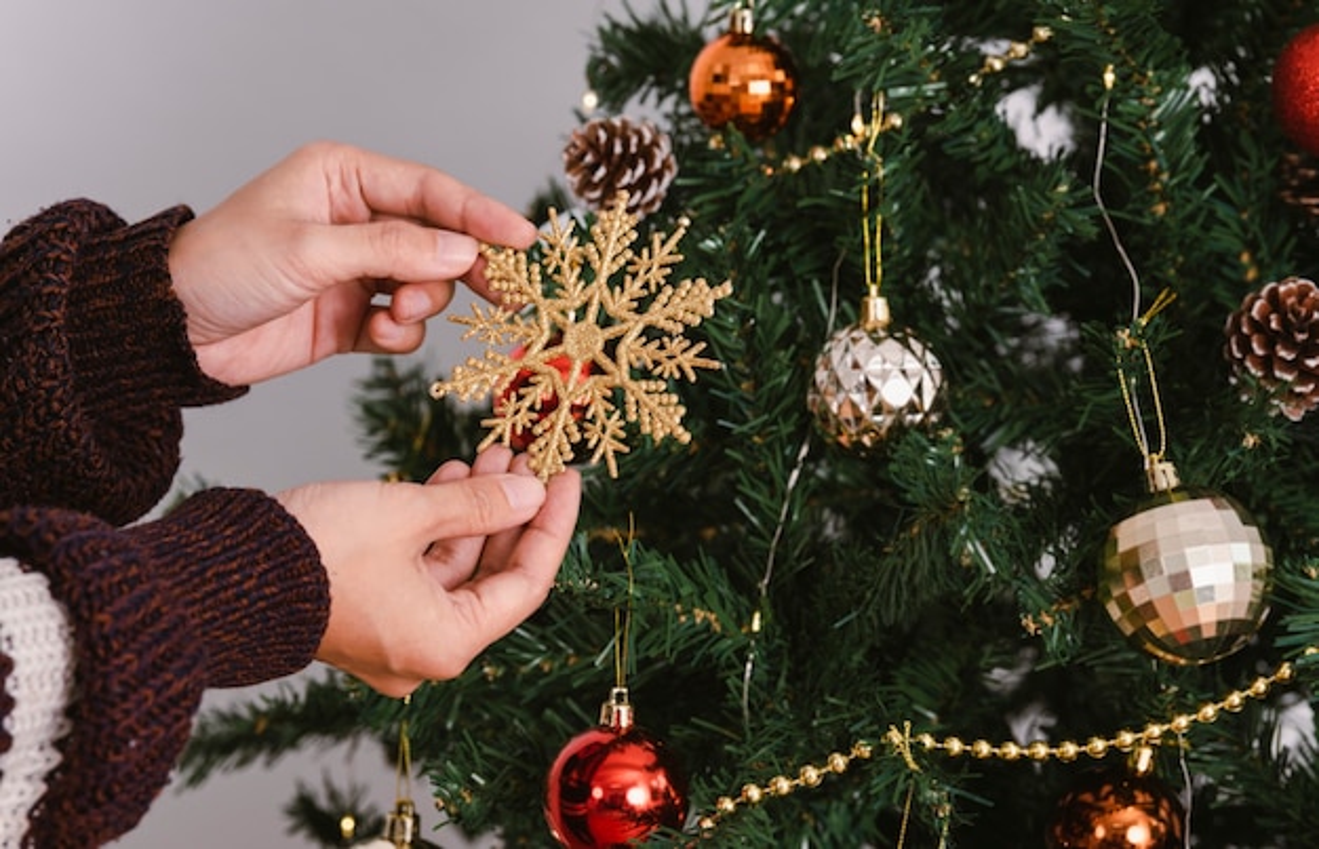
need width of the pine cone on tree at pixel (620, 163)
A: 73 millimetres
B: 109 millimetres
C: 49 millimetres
C
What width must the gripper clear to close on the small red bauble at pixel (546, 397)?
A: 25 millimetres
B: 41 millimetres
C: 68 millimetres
B
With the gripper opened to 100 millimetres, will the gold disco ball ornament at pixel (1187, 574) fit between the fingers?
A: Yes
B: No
A
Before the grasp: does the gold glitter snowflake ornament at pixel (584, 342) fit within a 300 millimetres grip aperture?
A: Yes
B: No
A
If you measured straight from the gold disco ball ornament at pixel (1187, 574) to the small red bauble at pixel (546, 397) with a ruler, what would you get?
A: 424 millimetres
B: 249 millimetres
B
